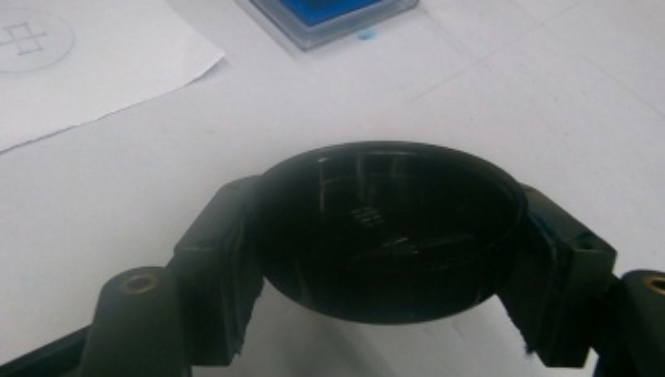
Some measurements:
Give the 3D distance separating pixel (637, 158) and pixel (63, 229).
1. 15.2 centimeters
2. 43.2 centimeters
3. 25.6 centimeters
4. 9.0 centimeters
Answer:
3. 25.6 centimeters
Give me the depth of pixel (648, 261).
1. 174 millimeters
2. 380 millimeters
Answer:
1. 174 millimeters
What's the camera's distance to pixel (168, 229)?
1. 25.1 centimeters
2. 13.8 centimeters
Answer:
2. 13.8 centimeters
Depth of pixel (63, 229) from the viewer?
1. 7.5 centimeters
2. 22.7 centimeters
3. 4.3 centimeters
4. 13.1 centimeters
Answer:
4. 13.1 centimeters
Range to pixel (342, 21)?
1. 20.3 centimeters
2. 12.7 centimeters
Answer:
1. 20.3 centimeters
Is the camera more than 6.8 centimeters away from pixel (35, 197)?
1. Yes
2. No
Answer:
1. Yes
